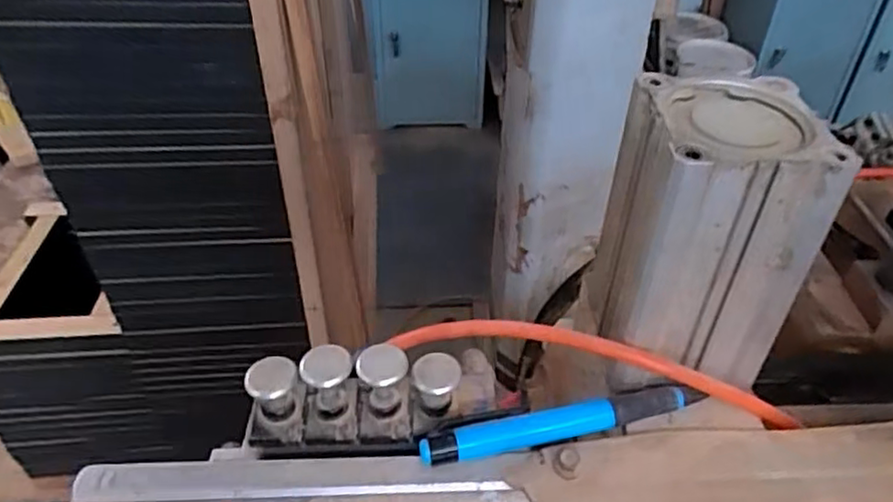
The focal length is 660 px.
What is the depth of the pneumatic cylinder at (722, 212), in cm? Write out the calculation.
Opposite edges: (772, 76), (667, 358)
Physical size parallel to the image plane ~ 12.2 cm
Size in the image = sqrt((772 - 667)**2 + (358 - 76)**2) = 301 px
Depth = focal length * physical size / size in the image = 660 * 12.2 / 301 = 26.8 cm
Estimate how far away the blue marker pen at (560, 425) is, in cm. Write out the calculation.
Opposite edges: (418, 454), (704, 396)
Physical size parallel to the image plane ~ 11.7 cm
Size in the image = sqrt((704 - 418)**2 + (454 - 396)**2) = 292 px
Depth = focal length * physical size / size in the image = 660 * 11.7 / 292 = 26.4 cm
